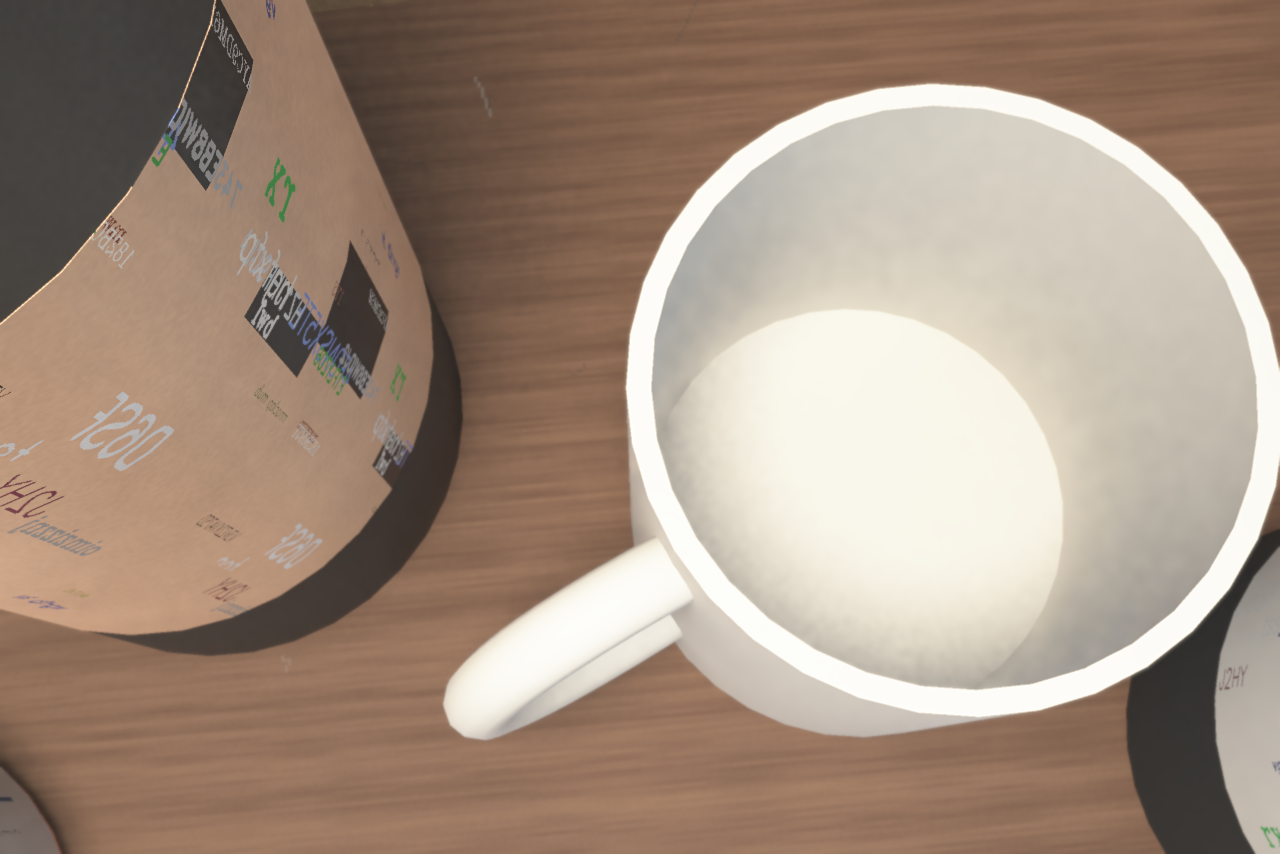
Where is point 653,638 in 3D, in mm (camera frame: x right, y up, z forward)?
(2, -34, 228)

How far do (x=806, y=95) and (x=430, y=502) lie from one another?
0.110 meters

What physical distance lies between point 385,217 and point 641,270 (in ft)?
0.299

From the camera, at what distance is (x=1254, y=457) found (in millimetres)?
172

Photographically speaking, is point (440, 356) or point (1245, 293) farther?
point (440, 356)

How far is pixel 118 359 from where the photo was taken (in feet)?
0.398

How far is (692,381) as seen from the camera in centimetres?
26.0

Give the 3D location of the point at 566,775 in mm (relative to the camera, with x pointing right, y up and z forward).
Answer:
(-13, -61, 247)

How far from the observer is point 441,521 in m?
0.258

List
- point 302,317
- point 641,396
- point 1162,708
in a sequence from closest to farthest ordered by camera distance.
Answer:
1. point 302,317
2. point 641,396
3. point 1162,708

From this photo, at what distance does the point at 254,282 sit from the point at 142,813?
145 mm

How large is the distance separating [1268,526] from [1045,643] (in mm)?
61

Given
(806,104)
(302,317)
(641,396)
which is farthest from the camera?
(806,104)

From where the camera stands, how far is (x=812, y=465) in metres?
0.256

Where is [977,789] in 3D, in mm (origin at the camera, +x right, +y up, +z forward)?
(59, -64, 246)

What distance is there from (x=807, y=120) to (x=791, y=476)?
88 millimetres

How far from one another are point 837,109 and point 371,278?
64 millimetres

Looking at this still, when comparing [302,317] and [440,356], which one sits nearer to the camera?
[302,317]

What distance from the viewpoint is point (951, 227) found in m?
0.220

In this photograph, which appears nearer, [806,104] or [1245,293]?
[1245,293]

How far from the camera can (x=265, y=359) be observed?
0.147 meters

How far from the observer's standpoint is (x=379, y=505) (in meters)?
0.218

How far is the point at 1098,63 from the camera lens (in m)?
0.280
